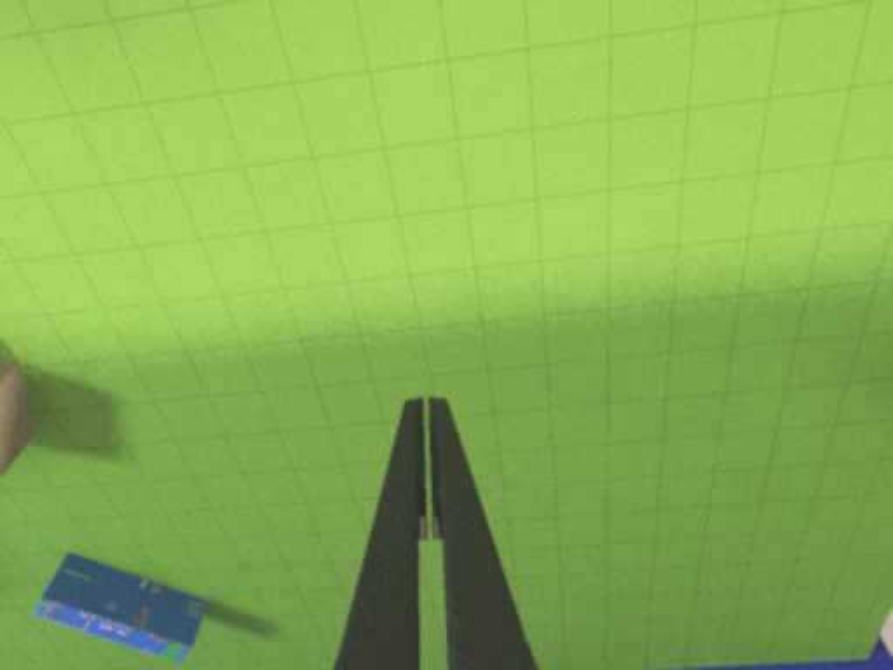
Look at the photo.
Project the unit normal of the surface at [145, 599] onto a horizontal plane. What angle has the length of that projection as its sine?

90°.

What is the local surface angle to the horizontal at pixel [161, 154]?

0°.

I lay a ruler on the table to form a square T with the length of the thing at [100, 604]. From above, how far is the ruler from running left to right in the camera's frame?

58°.

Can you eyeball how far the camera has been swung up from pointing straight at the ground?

36°.

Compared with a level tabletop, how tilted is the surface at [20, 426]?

90°.

